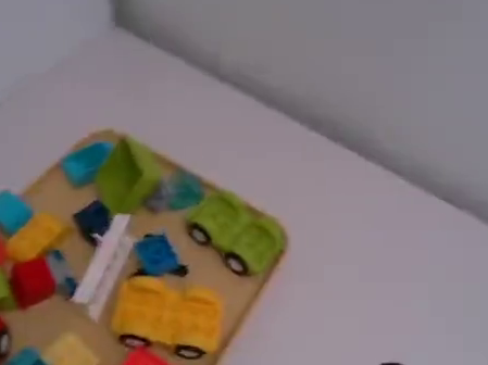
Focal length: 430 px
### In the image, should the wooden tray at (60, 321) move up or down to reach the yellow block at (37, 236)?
up

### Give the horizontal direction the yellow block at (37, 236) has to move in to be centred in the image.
right

